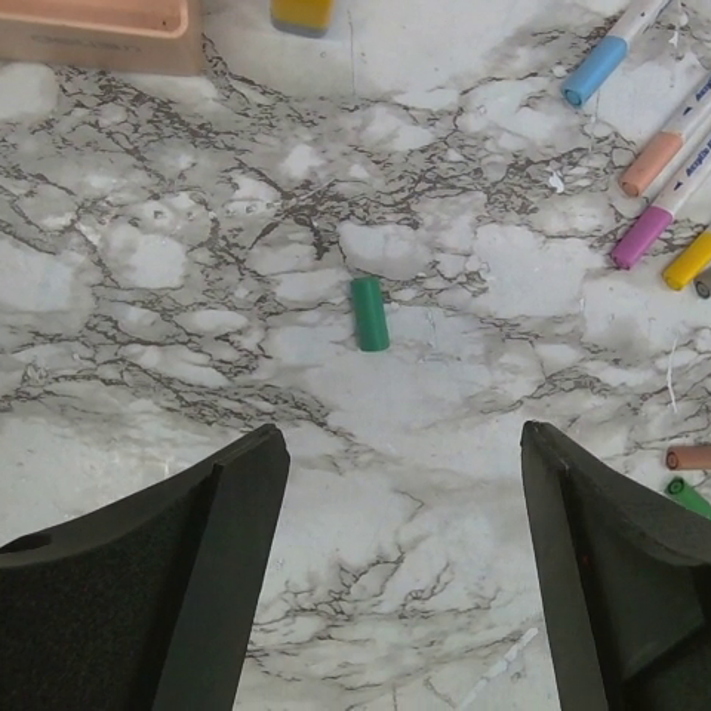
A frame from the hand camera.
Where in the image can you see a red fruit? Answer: Not in this picture
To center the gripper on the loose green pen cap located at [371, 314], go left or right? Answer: left
